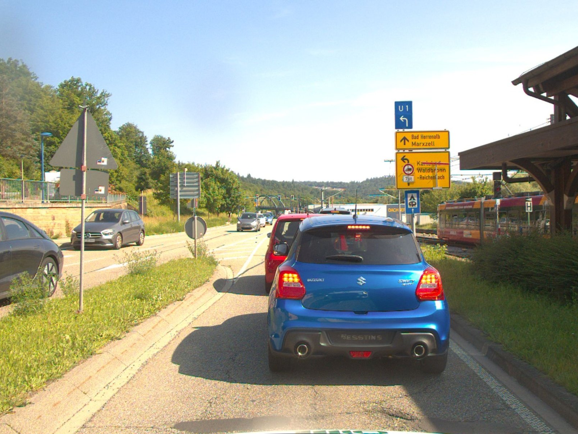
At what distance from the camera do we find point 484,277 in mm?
11737

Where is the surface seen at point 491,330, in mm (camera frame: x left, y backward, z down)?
(-2396, -6844, 1285)

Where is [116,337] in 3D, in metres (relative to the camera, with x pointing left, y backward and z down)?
(1.85, -6.36, 1.23)

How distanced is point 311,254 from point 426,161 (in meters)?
13.5

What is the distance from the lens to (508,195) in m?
39.0

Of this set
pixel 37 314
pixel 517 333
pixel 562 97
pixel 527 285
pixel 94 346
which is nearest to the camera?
pixel 94 346

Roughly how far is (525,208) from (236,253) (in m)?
16.3

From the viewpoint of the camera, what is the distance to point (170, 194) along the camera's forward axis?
6042cm

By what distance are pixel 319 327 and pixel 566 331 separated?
305 centimetres

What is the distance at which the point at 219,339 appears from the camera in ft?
23.3

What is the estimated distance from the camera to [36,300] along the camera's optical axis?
7.55m

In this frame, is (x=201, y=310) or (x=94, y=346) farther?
(x=201, y=310)

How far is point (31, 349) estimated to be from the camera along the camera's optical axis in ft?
18.6

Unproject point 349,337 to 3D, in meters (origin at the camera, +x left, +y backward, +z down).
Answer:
(-0.55, -5.23, 1.03)

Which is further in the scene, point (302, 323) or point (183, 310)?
point (183, 310)

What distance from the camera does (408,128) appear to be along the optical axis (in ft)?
62.8

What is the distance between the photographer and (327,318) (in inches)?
203

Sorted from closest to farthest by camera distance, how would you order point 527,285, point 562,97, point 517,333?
1. point 517,333
2. point 527,285
3. point 562,97

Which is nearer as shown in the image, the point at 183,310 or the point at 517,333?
the point at 517,333

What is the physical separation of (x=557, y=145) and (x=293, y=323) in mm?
6927

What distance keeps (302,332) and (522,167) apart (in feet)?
30.7

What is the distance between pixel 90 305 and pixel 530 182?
391 inches

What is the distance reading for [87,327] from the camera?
6.69m
